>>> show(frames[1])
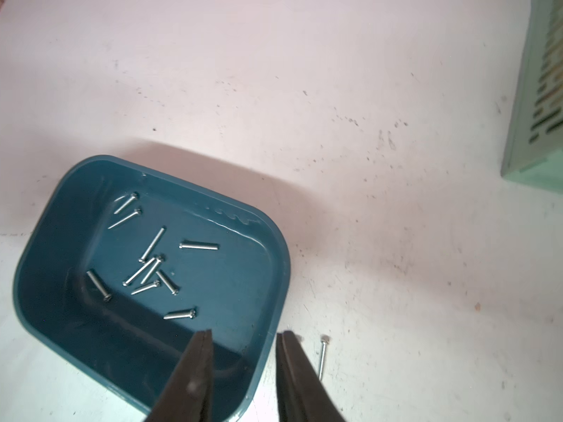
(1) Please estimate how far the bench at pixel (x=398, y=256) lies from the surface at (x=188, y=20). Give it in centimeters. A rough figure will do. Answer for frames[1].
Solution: 41
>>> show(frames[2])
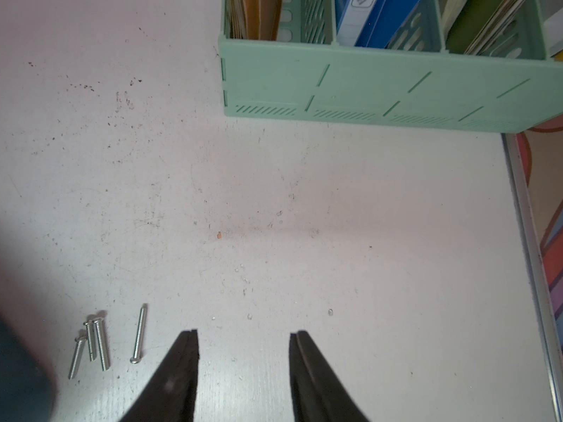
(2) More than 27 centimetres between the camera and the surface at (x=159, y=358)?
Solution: No
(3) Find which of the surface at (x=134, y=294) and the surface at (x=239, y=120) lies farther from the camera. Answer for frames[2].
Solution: surface at (x=239, y=120)
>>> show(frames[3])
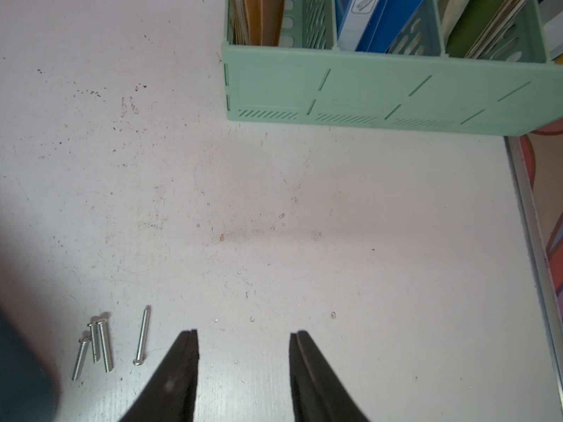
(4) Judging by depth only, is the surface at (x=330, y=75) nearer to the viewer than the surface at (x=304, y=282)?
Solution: Yes
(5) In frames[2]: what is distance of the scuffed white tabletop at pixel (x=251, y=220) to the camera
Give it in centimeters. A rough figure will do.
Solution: 24
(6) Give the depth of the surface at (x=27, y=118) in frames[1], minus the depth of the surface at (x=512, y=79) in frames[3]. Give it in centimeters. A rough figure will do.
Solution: 9
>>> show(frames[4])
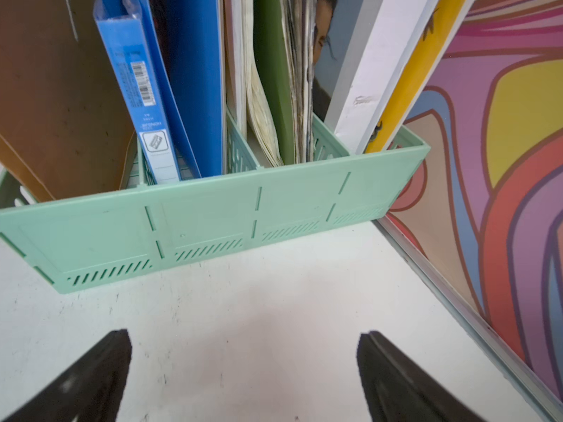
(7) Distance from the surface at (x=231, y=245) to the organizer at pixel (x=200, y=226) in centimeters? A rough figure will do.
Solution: 4
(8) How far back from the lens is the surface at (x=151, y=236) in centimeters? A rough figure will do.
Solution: 17
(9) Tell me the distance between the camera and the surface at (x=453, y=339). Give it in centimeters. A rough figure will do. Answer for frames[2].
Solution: 26
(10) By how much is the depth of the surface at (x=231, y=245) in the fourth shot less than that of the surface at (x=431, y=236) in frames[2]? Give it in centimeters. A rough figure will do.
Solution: 6
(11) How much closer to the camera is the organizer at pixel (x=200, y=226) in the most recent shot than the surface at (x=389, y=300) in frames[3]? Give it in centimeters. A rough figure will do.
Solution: 7
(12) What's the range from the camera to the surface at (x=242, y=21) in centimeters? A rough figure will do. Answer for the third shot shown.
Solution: 19
